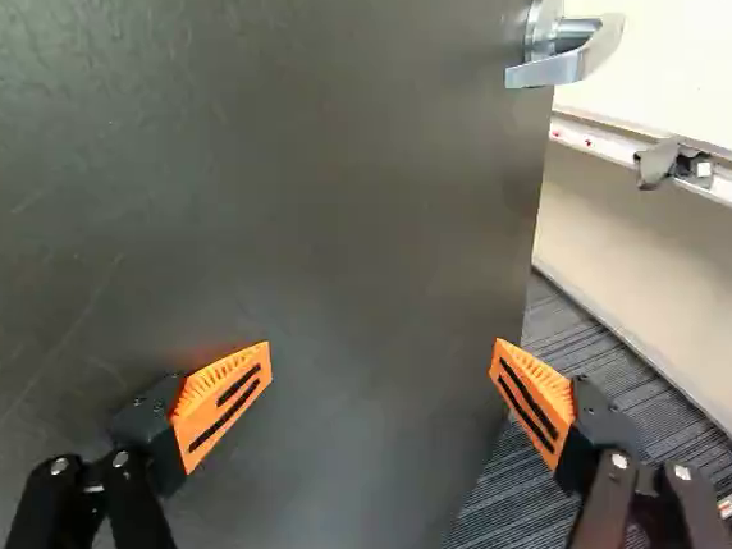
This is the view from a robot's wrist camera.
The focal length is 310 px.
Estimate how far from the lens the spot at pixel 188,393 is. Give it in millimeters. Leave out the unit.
129
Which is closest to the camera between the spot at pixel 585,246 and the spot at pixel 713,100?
spot at pixel 713,100
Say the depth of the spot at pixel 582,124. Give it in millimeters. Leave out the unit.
831
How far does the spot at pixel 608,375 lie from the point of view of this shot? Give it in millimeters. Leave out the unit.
997
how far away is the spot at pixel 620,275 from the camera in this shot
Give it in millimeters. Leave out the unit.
1010
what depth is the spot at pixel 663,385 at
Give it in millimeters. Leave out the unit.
934
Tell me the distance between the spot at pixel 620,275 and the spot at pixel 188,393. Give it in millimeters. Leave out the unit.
1286
